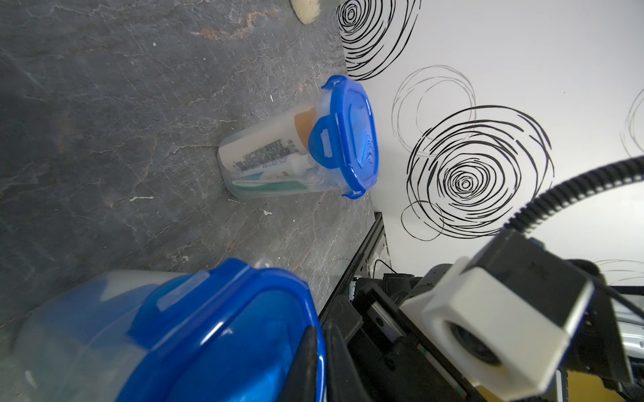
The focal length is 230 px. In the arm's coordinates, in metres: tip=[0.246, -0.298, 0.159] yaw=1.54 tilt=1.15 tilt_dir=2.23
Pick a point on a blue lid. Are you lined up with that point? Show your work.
Blue lid: at (216, 330)
Spot straight below the gripper: (319, 330)
Error right in the image ~ -0.044 m
Error up in the image ~ 0.012 m
Image right, in the arm's axes = (cos(yaw), sin(yaw)) = (cos(1.54), sin(1.54)) = (0.031, 1.000)
Image up, in the arm's axes = (-sin(yaw), cos(yaw)) = (-1.000, 0.031)
Move = error right * image right + error up * image up = -0.044 * (0.031, 1.000) + 0.012 * (-1.000, 0.031) = (-0.013, -0.044) m
Target = tip + move = (0.246, -0.298) + (-0.013, -0.044) = (0.233, -0.342) m
Length of the move = sqrt((-0.013)**2 + (-0.044)**2) = 0.046 m
Lined up (within 0.02 m)? 0.046 >= 0.02, so no
